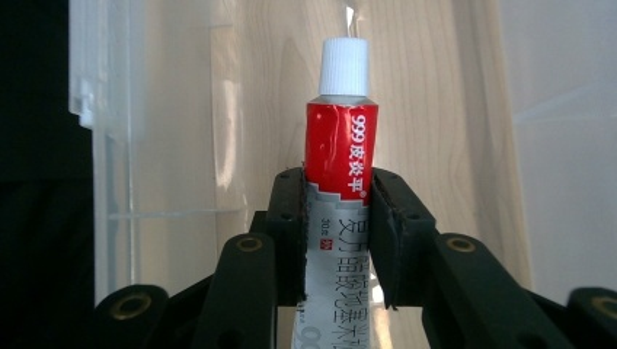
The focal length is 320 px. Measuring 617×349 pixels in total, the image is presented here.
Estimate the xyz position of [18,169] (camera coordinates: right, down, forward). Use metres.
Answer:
(-0.184, -0.003, 0.199)

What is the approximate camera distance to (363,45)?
0.089 metres

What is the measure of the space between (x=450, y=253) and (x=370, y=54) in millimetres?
170

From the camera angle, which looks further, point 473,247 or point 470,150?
point 470,150

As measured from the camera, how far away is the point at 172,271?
0.193 meters

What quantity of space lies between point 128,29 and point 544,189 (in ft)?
0.950

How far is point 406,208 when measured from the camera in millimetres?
78

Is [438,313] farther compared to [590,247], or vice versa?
[590,247]

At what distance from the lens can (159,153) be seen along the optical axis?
200 millimetres

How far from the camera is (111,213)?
19.6 centimetres

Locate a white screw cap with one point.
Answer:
(345, 67)

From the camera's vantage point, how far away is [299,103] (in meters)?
0.204

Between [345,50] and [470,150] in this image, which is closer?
[345,50]

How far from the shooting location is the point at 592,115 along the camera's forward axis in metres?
0.205

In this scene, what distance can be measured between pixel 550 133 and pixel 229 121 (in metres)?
0.208

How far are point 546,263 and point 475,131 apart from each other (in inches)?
3.65

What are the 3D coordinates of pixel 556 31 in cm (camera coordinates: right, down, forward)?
(16.7, -9.6, 21.1)

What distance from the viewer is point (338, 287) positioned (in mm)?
94
